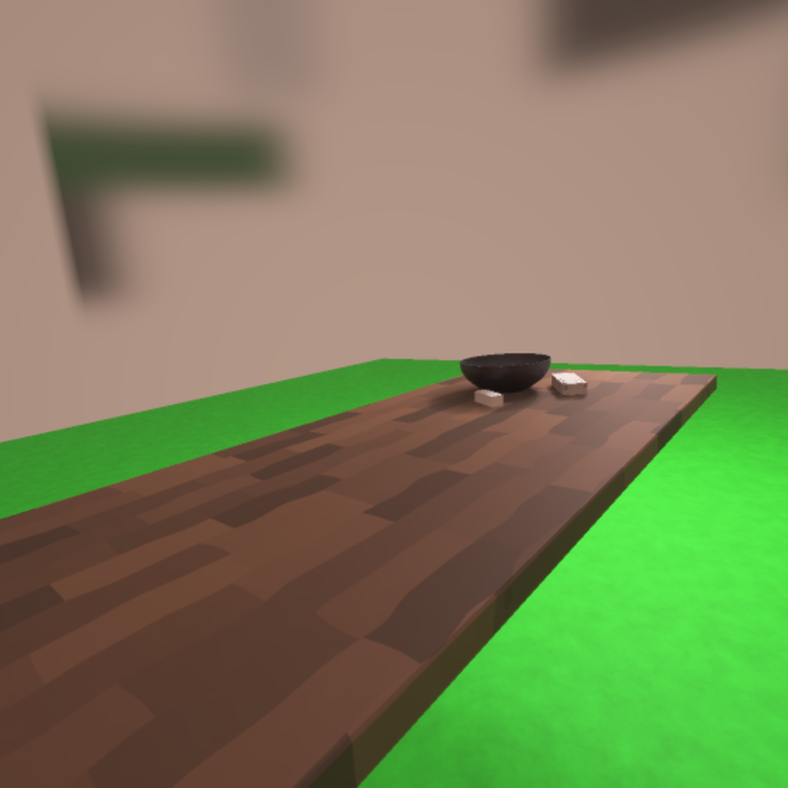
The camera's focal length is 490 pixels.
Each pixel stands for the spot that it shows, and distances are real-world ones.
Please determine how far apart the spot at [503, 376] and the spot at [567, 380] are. 4.9 inches
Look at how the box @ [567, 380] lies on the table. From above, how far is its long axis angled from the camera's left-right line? 83°
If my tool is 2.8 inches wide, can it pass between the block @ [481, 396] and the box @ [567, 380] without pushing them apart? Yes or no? Yes
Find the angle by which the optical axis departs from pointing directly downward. 79°
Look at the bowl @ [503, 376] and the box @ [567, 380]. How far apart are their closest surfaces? 0.7 inches
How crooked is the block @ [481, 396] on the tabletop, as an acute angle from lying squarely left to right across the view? 71°
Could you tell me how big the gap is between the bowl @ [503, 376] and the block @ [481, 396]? 0.8 inches
